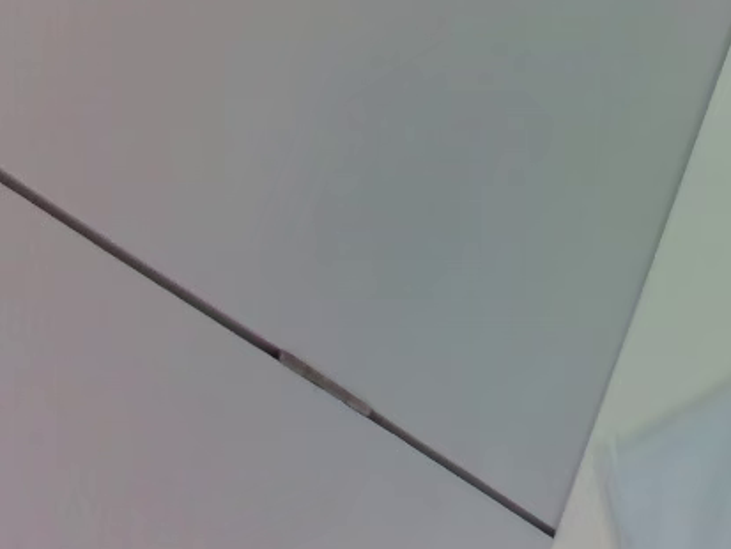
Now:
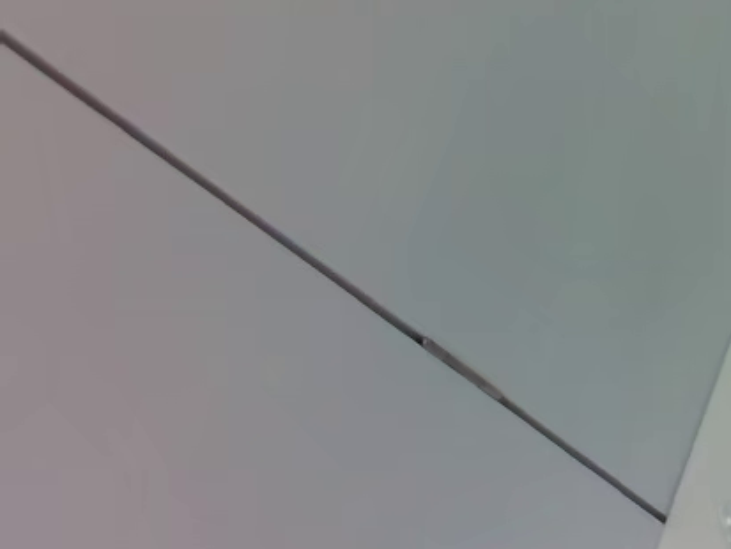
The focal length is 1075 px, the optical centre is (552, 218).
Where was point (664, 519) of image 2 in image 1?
[553, 533]
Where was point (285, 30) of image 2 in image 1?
[110, 7]
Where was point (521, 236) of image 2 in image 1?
[393, 235]
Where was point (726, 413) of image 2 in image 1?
[618, 418]
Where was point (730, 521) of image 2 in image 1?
[620, 535]
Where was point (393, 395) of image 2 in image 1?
[245, 417]
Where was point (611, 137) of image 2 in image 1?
[494, 125]
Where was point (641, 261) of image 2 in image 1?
[527, 258]
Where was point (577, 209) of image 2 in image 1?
[457, 204]
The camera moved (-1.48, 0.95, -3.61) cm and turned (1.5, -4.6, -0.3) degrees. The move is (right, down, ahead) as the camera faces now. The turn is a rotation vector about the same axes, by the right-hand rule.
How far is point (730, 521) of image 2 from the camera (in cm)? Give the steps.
In image 1: (620, 535)
Lens distortion: small
Without the rotation = (620, 535) rotated by (-1.5, 4.6, 0.3) degrees = (706, 569)
Disparity in y = 569 − 521 = 48 px
Pixels from centre = 569 − 218 = 351 px
Depth = (focal length × move down − pixels from centre × move ahead) ÷ disparity = (1075 × 0.95 − 351 × (-3.61)) ÷ 48 = (1021.25 − (-1267.11)) ÷ 48 = 2288.36 ÷ 48 = 47.7 cm
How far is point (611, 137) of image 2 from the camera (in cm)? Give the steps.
In image 1: (494, 125)
Lens distortion: small
Without the rotation = (494, 125) rotated by (-1.5, 4.6, 0.3) degrees = (581, 153)
Disparity in x = 581 − 611 = -30 px
Pixels from centre = 581 − 552 = 29 px
Depth = (focal length × move right − pixels from centre × move ahead) ÷ disparity = (1075 × (-1.48) − 29 × (-3.61)) ÷ (-30) = (-1591 − (-104.69)) ÷ (-30) = -1486.31 ÷ (-30) = 49.5 cm
